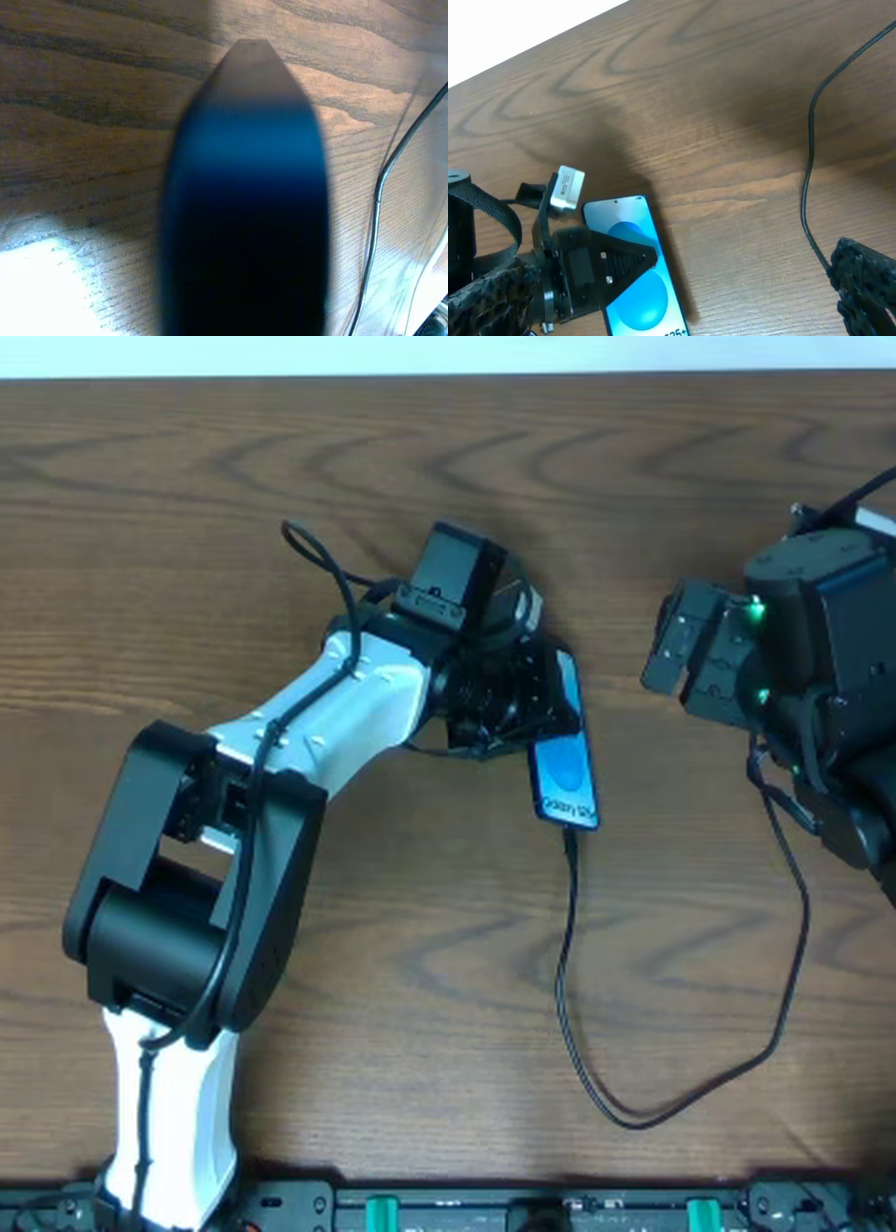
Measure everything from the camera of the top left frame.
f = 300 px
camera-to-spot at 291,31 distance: 0.116 m
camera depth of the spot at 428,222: 0.341 m
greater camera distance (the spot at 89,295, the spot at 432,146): the spot at 432,146
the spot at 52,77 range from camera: 0.077 m
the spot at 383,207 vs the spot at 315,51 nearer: the spot at 315,51
